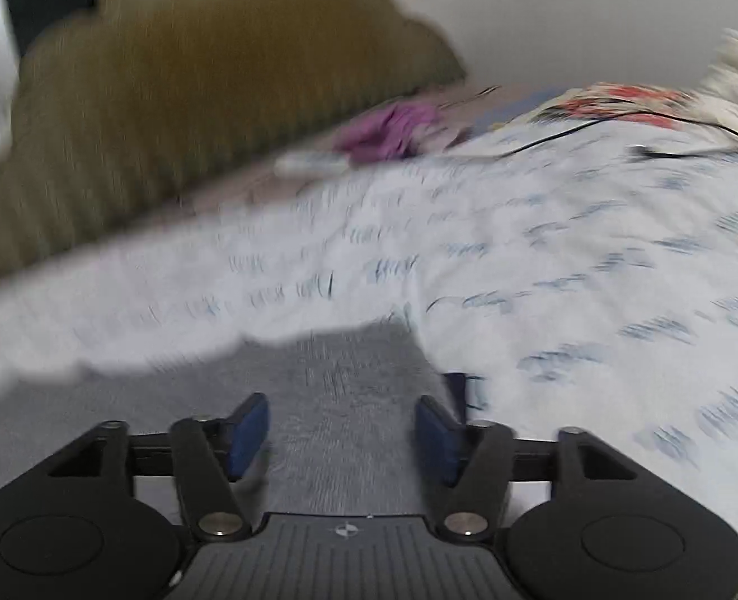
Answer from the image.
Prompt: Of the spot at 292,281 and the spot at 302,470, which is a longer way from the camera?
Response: the spot at 292,281

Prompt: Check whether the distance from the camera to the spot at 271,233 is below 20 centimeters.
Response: no

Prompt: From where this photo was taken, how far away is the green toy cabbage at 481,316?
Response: I don't see a green toy cabbage.

